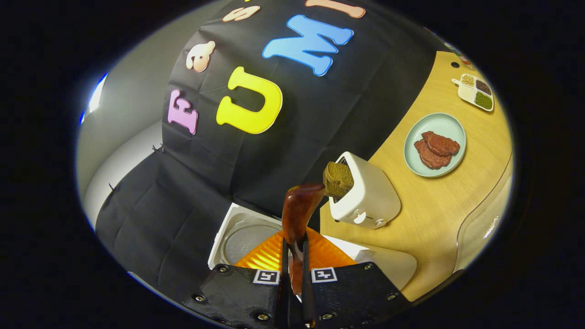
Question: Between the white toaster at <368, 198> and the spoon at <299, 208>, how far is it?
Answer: about 23.9 cm

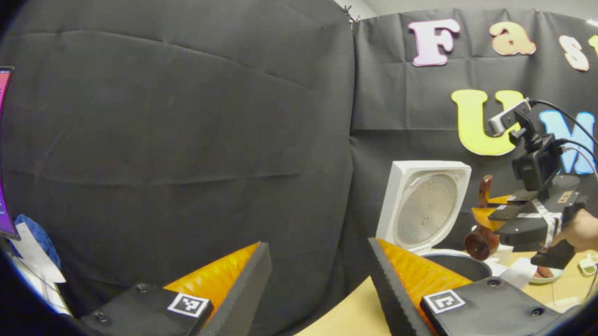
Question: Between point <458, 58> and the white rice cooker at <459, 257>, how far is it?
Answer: about 101.8 cm

